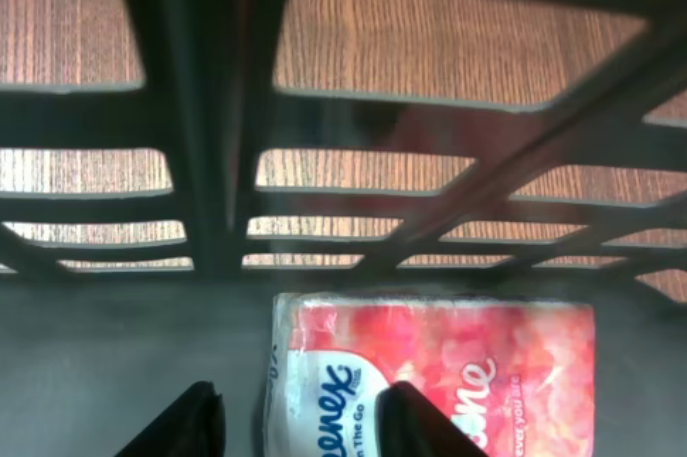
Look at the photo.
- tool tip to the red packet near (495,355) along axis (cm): 1
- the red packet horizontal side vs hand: right
